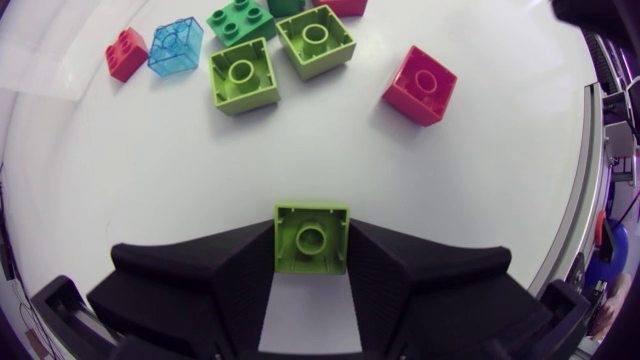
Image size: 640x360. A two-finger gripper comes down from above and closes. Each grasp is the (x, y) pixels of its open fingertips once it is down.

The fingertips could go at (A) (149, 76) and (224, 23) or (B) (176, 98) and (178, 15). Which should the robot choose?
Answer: B

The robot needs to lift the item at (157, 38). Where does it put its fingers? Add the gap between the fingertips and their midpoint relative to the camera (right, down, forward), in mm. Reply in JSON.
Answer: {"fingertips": [[168, 17], [196, 95]], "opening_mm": 86, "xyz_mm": [-90, -78, 123]}

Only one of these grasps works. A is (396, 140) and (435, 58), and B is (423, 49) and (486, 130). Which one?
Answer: A

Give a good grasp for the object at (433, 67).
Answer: [[375, 65], [449, 117]]

